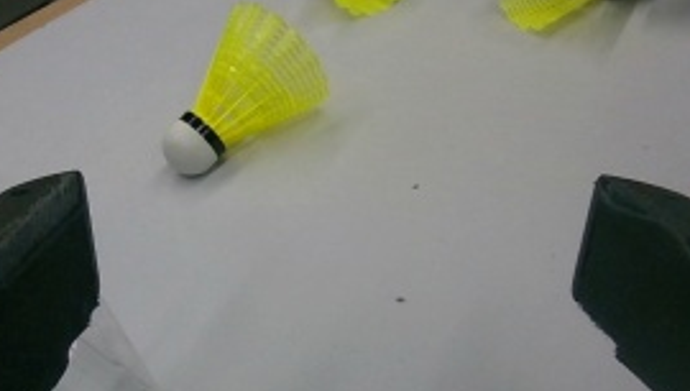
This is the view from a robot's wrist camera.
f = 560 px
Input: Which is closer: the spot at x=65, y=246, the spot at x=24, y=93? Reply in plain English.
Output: The nearer one is the spot at x=65, y=246.
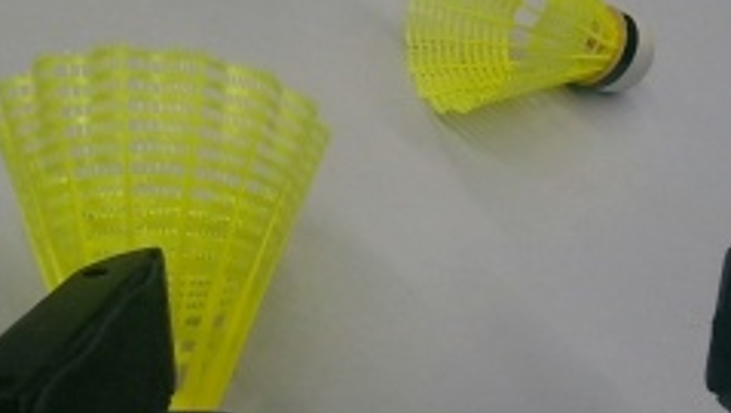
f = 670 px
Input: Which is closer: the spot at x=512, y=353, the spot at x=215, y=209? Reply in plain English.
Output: The nearer one is the spot at x=215, y=209.
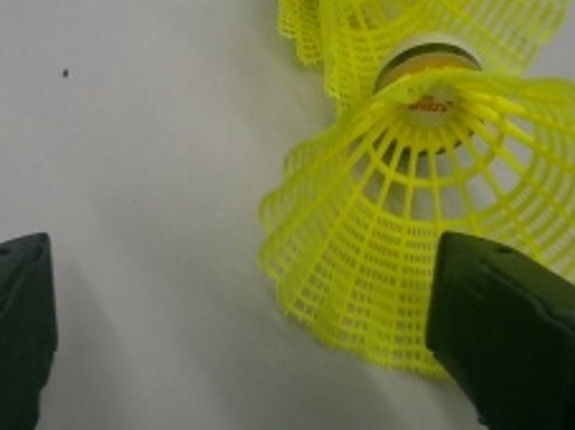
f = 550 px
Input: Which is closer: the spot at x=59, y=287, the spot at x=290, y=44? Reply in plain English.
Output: The nearer one is the spot at x=59, y=287.
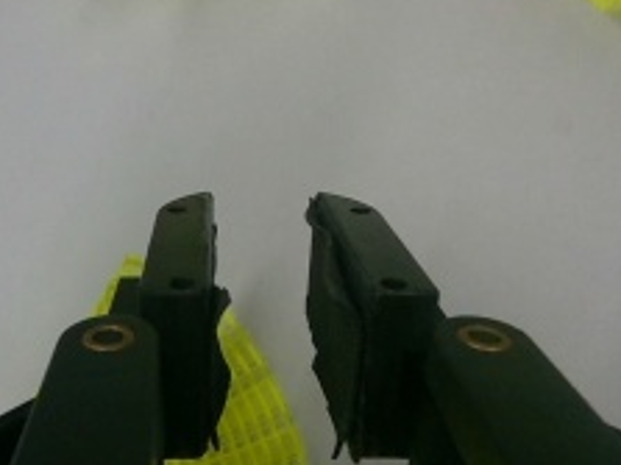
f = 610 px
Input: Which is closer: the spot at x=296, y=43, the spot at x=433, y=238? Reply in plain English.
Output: The nearer one is the spot at x=433, y=238.
